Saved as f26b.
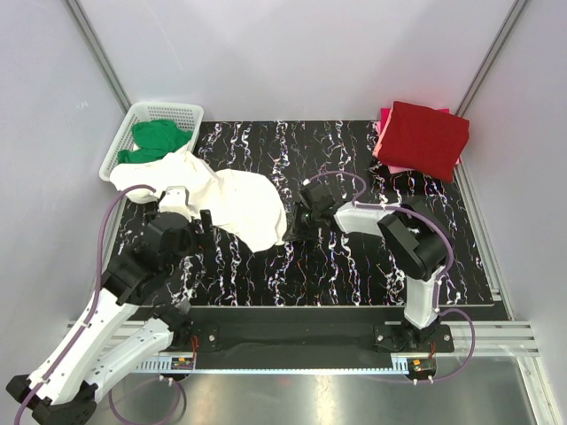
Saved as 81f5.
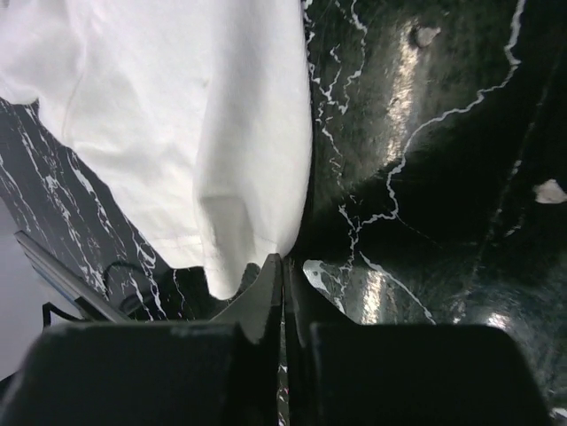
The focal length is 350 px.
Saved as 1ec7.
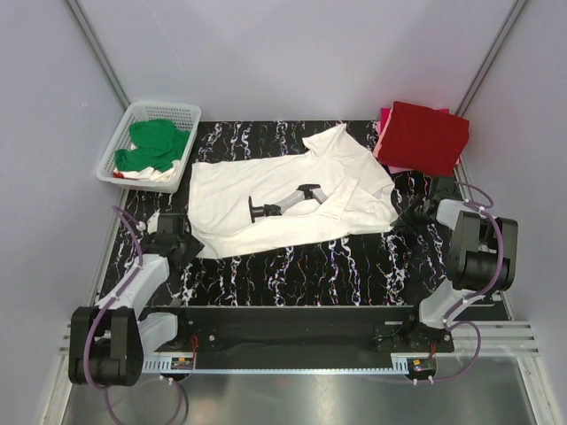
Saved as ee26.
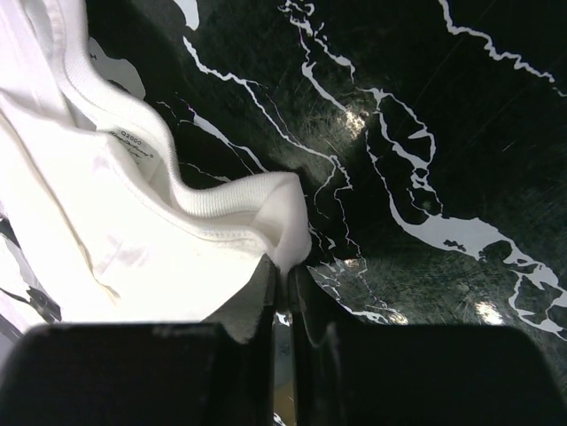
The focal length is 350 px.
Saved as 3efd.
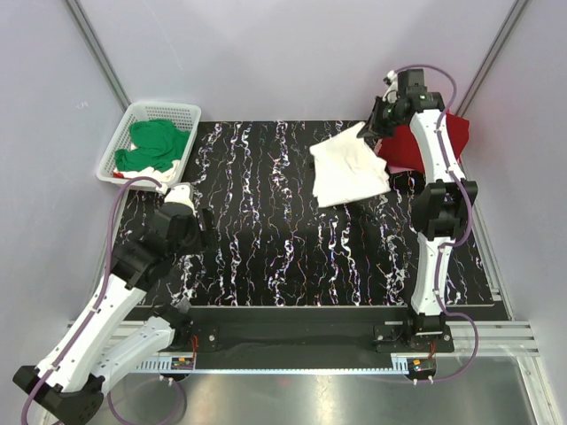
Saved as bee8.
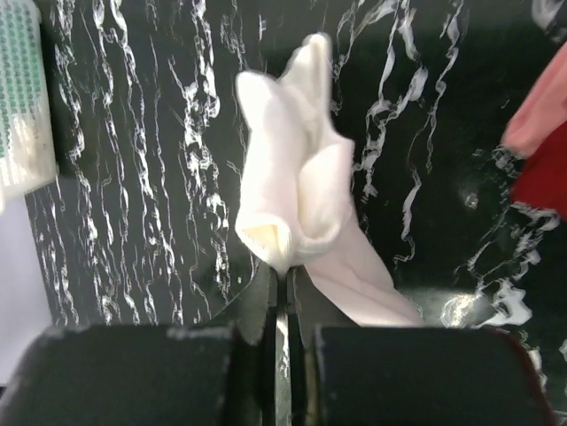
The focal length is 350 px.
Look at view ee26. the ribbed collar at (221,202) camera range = 5.7 inches
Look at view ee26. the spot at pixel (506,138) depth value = 3.4 inches
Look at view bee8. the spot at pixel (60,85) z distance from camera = 21.0 inches
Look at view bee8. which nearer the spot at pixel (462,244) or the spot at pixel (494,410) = the spot at pixel (494,410)
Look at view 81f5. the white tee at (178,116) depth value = 5.9 inches
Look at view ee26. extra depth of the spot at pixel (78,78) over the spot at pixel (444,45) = 2.3 inches
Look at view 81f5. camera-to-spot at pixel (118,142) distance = 7.0 inches
